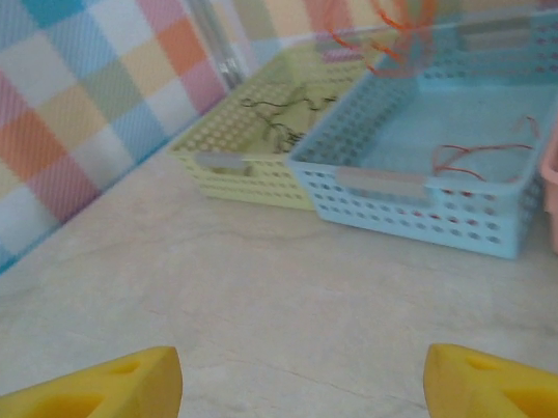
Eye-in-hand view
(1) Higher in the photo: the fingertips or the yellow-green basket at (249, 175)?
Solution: the yellow-green basket at (249, 175)
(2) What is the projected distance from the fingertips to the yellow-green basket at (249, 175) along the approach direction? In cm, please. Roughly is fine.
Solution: 36
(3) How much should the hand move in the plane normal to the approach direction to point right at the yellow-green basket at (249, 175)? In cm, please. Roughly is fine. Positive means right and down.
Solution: (-5, 9)
